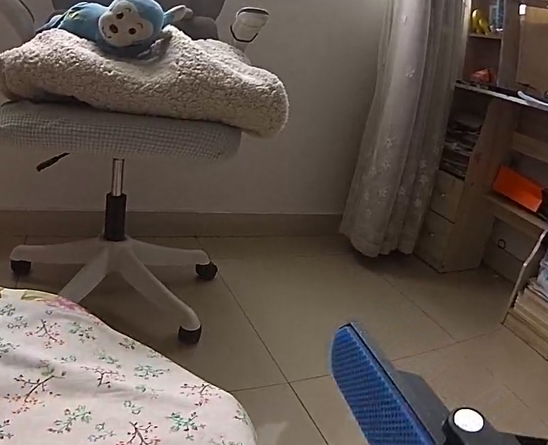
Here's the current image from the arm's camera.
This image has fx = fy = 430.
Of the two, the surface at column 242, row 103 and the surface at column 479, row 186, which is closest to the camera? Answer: The surface at column 242, row 103
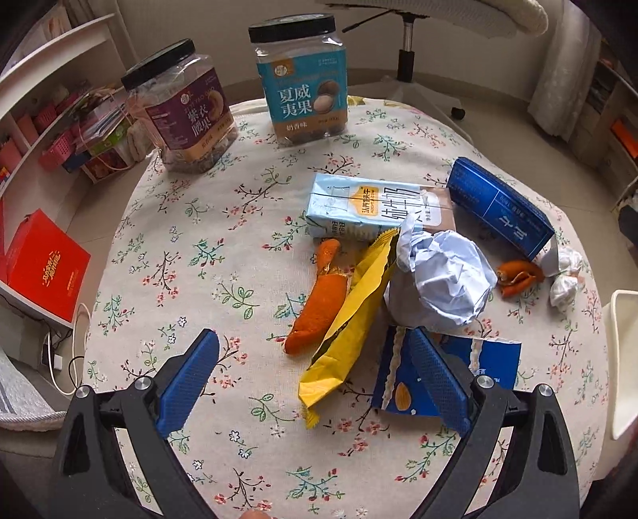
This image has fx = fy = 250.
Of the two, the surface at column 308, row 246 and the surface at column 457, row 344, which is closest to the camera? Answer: The surface at column 457, row 344
